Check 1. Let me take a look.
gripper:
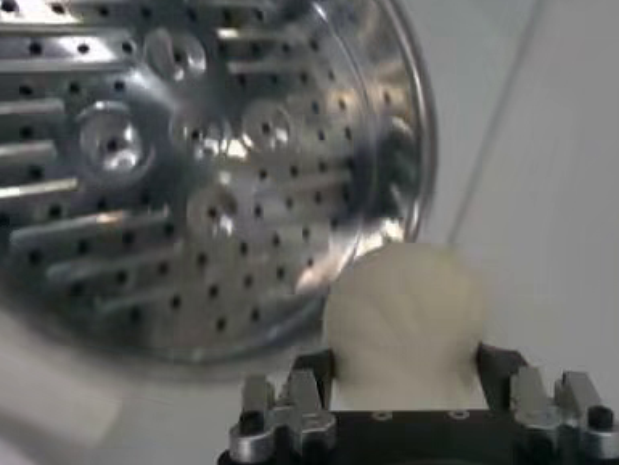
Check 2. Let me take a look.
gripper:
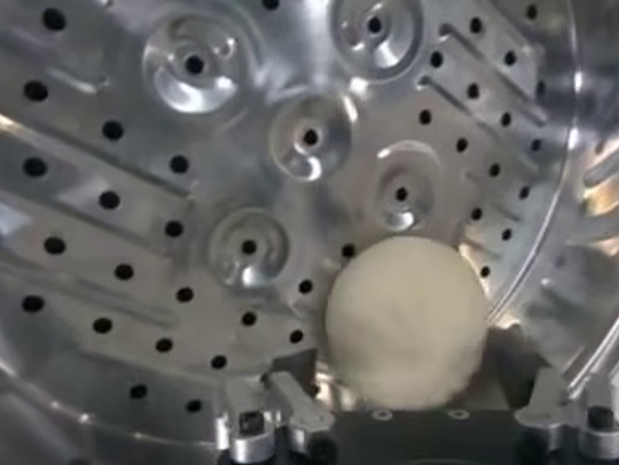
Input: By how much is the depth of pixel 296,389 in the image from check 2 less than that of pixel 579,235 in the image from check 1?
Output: 0.294 m
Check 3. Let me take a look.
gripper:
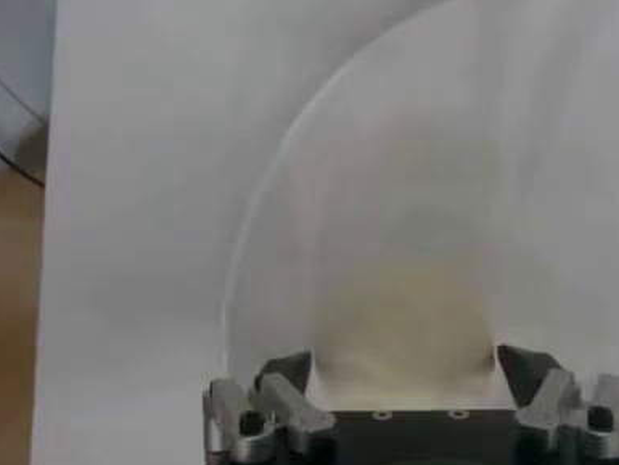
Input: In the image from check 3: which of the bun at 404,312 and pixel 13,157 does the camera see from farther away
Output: pixel 13,157
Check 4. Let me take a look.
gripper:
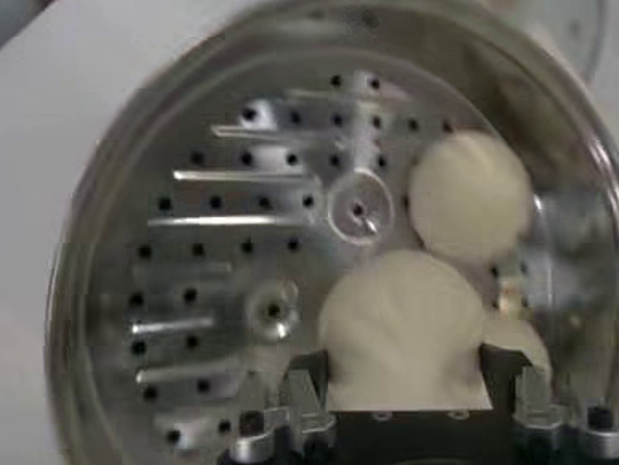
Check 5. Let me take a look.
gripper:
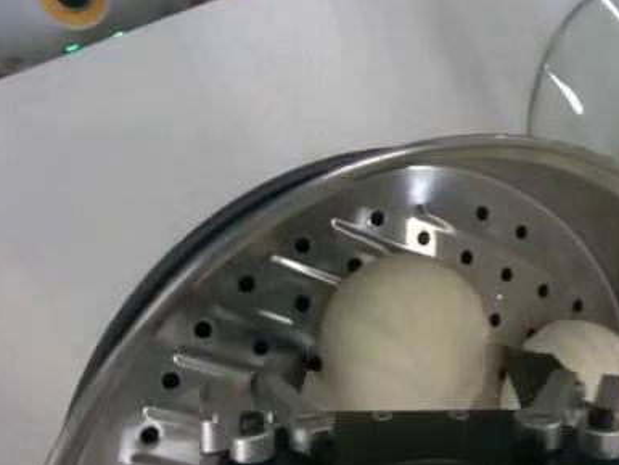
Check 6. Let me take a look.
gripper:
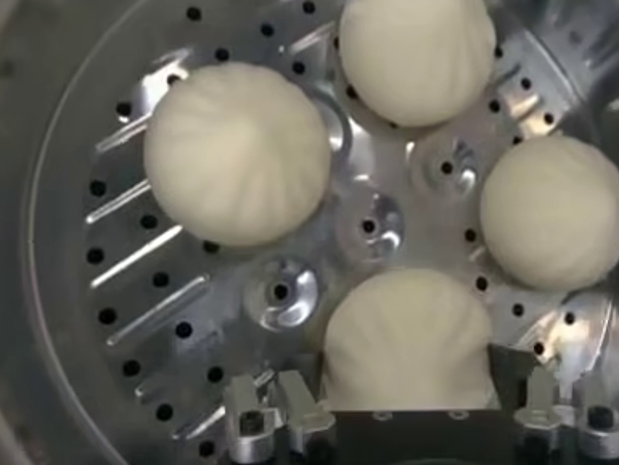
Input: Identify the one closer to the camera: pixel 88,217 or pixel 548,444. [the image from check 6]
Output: pixel 548,444
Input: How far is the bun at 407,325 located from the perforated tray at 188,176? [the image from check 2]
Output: 0.109 m
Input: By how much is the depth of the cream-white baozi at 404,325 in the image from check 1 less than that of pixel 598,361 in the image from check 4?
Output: 0.067 m
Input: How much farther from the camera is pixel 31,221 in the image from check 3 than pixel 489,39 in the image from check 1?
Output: 0.258 m
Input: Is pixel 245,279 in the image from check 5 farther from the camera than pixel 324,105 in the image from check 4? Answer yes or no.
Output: no
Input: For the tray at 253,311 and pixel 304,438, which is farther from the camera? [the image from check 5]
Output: the tray at 253,311
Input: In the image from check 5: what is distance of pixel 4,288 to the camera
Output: 0.342 m
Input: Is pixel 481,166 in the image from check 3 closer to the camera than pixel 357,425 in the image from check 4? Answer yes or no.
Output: no
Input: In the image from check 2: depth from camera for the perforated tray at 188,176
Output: 0.205 m
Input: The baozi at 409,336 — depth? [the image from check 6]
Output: 0.226 m
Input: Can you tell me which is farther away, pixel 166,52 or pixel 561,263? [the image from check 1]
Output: pixel 561,263
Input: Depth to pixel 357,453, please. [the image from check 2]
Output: 0.144 m
